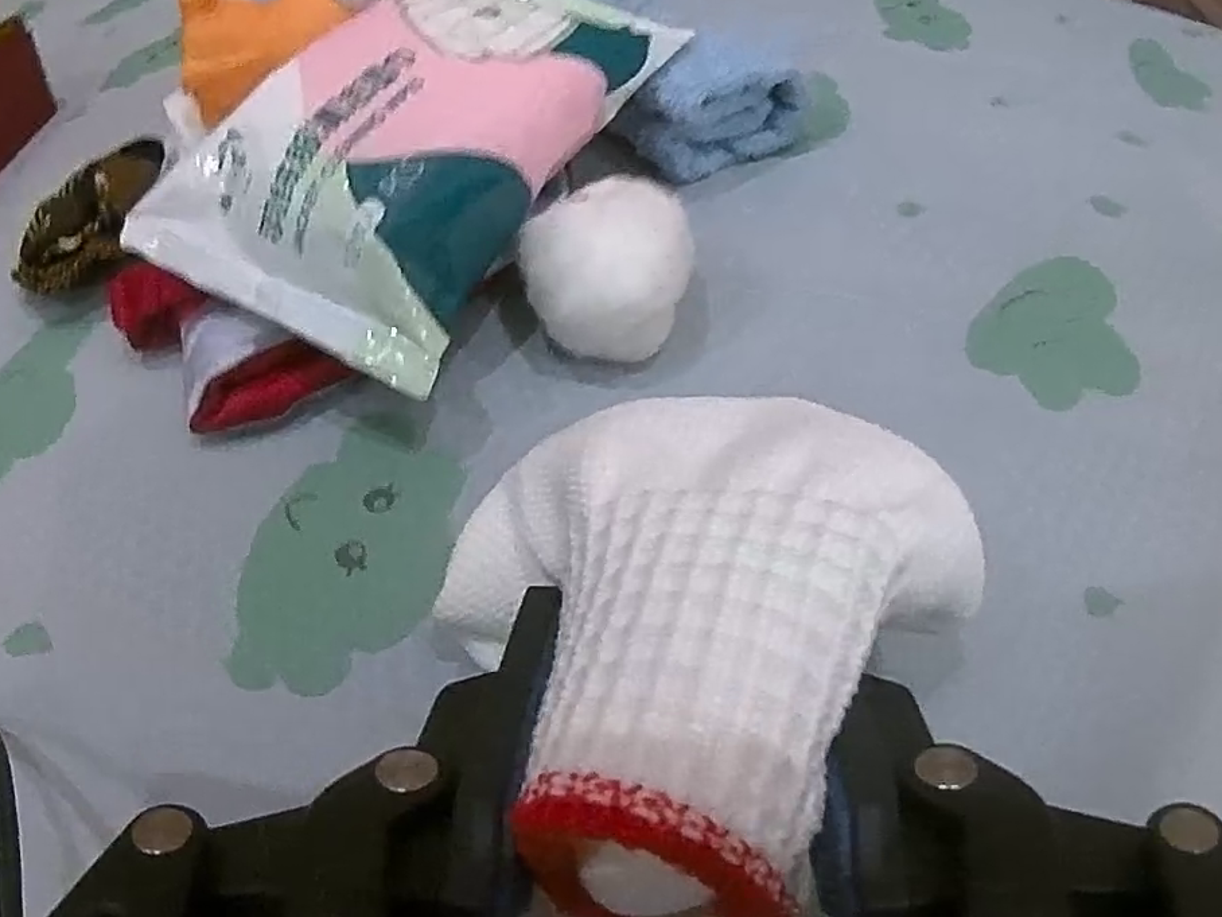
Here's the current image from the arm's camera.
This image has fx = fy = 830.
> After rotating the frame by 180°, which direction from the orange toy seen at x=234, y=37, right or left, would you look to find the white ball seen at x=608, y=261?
left
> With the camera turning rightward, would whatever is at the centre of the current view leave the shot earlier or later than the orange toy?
later
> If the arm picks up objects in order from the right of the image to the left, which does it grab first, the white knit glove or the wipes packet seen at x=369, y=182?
the white knit glove
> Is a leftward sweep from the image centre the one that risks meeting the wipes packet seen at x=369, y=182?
yes
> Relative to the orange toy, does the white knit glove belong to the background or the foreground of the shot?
the foreground
